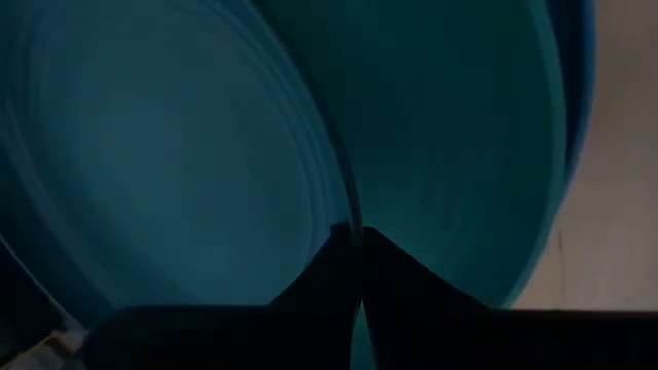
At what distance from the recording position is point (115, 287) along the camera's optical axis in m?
0.180

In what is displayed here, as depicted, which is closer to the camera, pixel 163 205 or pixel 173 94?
pixel 173 94

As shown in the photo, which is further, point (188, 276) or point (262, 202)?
point (188, 276)

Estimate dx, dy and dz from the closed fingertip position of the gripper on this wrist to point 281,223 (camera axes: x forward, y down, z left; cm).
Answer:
(2.9, -0.4, 3.1)

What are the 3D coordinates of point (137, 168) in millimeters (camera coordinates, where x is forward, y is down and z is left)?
(150, -9, 88)

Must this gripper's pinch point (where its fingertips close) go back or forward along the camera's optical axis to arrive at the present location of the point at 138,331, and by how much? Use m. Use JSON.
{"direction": "back", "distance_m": 0.076}

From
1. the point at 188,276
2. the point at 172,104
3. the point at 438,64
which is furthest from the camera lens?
the point at 188,276

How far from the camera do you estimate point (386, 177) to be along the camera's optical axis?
0.134m

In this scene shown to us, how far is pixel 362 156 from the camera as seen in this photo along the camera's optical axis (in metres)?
0.134

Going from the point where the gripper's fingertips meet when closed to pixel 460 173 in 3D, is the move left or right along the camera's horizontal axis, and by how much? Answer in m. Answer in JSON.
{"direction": "right", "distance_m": 0.038}

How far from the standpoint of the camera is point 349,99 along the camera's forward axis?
4.96 inches

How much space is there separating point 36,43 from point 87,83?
0.026 m

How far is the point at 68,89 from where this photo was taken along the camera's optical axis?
0.145 metres

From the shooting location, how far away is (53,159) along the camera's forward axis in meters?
0.163

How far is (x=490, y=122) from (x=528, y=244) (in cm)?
5.1

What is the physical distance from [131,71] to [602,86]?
0.173 metres

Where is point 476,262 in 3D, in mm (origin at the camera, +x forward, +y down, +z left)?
(136, 31, -59)

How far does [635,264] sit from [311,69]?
151 mm

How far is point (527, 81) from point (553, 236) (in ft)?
0.229

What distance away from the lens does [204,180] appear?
143 millimetres

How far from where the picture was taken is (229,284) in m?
0.156

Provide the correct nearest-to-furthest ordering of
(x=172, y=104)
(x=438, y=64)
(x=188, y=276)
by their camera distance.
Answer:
1. (x=438, y=64)
2. (x=172, y=104)
3. (x=188, y=276)

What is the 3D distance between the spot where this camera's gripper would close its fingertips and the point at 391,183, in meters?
0.035

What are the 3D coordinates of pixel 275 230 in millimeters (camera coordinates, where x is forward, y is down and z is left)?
(141, 18, 24)

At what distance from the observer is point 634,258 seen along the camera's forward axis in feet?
0.433

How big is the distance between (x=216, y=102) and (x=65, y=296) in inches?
5.74
